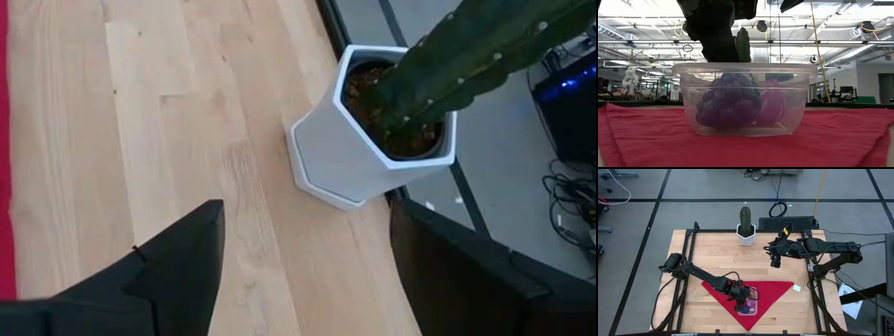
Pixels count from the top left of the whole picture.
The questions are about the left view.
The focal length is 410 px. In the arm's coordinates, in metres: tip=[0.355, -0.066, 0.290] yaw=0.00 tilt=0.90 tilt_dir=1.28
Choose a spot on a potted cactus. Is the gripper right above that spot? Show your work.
Potted cactus: pixel (493, 30)
Spot straight below the gripper: (162, 315)
Offset right in the image: about 0.165 m
Offset up in the image: about 0.161 m
Image right, in the arm's axes = (cos(yaw), sin(yaw)) = (cos(0.00), sin(0.00)) = (1.000, 0.000)
Image up, in the arm's axes = (-sin(yaw), cos(yaw)) = (0.000, 1.000)
Move = offset right * image right + offset up * image up = 0.165 * (1.000, 0.000) + 0.161 * (0.000, 1.000) = (0.165, 0.161) m
Goal = tip + move = (0.355, -0.066) + (0.165, 0.161) = (0.520, 0.095) m
Distance to move = sqrt(0.165^2 + 0.161^2) = 0.231 m
Lined up (within 0.02 m)? 0.231 >= 0.02, so no
